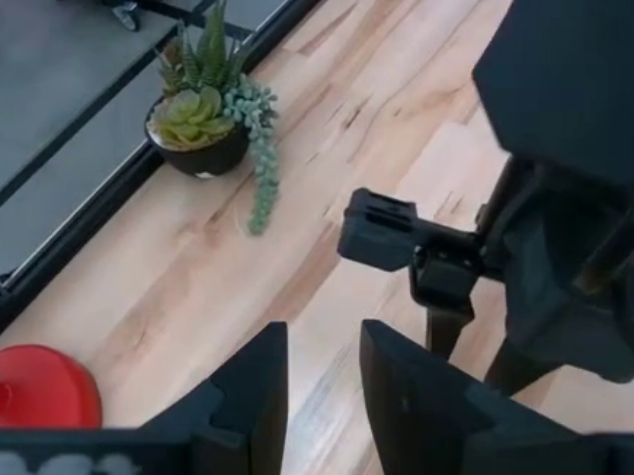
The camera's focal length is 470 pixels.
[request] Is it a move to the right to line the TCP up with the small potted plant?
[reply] No
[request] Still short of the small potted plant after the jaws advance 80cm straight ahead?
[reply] No
